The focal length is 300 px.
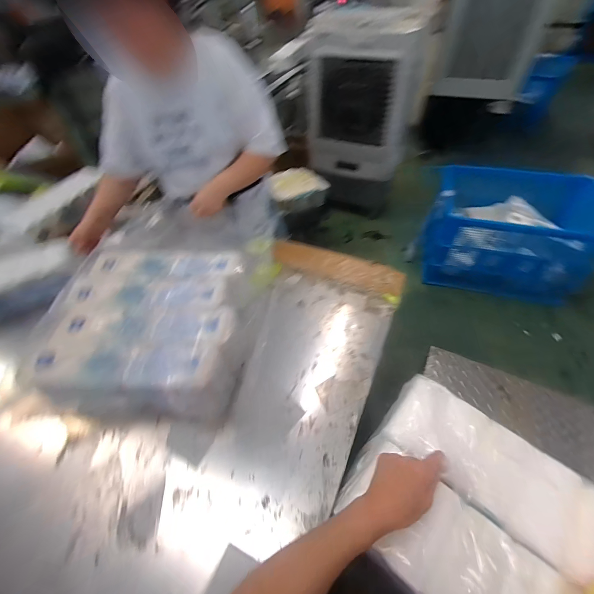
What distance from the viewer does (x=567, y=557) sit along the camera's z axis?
36.2 centimetres

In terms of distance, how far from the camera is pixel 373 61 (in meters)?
1.504

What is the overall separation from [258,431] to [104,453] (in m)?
0.285

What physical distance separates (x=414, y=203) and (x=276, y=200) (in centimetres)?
106.8

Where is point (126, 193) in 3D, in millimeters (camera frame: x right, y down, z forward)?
(-627, -380, 1099)

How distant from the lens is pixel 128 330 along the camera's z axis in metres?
0.618

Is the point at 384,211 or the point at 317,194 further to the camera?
the point at 384,211

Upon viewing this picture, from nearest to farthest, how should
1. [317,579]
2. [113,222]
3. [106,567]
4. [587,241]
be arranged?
[317,579], [106,567], [113,222], [587,241]

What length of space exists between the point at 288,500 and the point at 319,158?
2.022m

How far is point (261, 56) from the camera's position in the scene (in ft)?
6.134

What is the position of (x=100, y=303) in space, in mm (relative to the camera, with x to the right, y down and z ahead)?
(-438, 15, 664)

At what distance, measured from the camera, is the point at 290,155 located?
8.008ft

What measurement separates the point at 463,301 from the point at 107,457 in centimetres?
172.3

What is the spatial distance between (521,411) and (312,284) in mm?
732

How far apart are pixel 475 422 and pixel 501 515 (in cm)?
12.0

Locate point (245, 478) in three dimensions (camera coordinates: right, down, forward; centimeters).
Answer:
(-9.4, 33.3, 54.7)

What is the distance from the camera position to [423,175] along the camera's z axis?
6.505 ft

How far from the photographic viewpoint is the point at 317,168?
6.885 feet

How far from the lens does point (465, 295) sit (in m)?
1.693

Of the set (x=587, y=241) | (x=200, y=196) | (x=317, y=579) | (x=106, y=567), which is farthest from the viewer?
(x=587, y=241)

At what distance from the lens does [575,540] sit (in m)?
0.374

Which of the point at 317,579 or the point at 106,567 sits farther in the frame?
the point at 106,567

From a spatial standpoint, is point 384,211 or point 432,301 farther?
point 384,211
